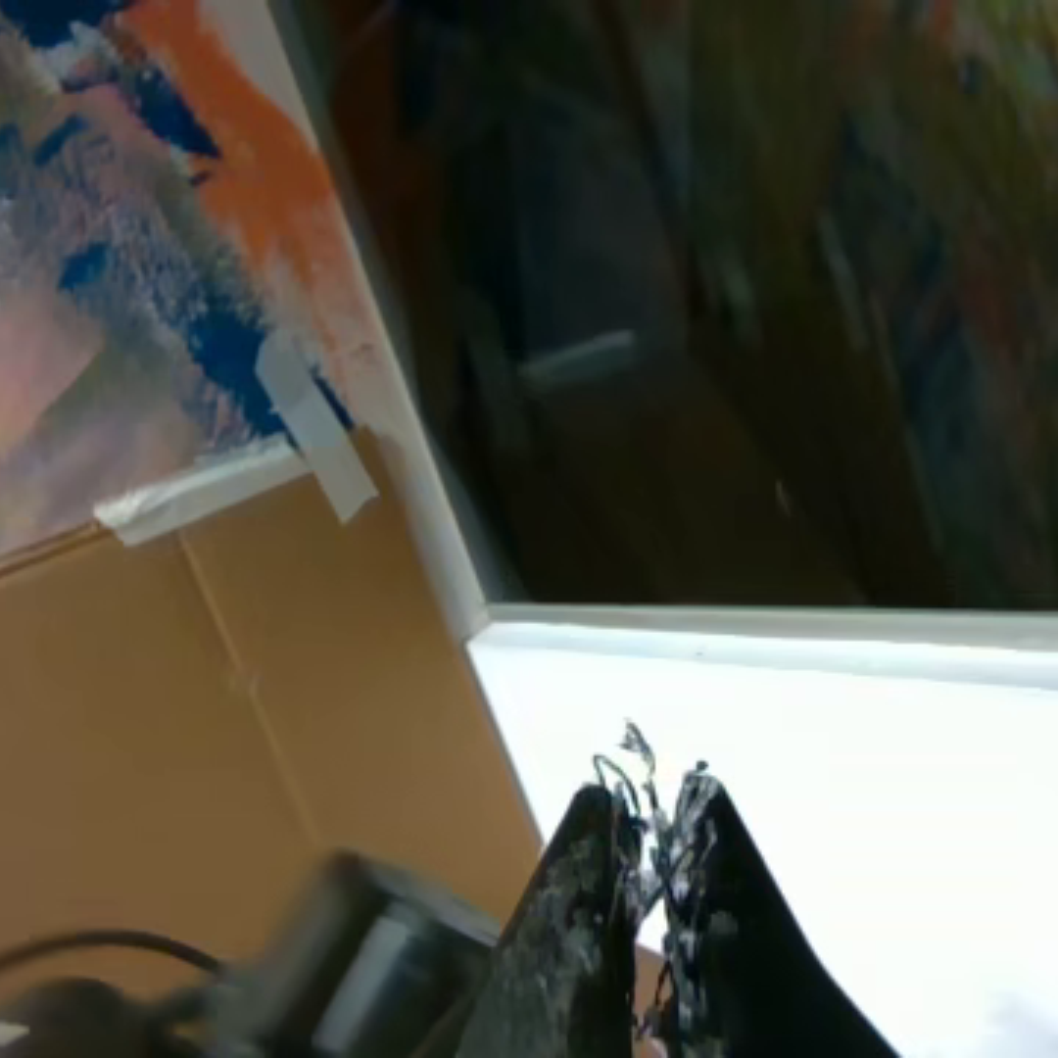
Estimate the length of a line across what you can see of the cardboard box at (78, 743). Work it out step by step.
Actual span ≈ 32.7 cm
Opposite edges: (40, 551), (114, 923)
Span in the image = √((114 − 40)² + (923 − 551)²) = 379 px
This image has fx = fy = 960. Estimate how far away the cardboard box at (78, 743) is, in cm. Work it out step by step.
Depth = focal length × actual span / span in the image = 960 × 32.7 / 379 = 82.8 cm
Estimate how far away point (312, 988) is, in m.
0.279
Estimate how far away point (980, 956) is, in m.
0.656
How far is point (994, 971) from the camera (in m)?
0.649
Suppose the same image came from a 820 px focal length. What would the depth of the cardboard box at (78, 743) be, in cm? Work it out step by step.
Depth = focal length × actual span / span in the image = 820 × 32.7 / 379 = 70.7 cm
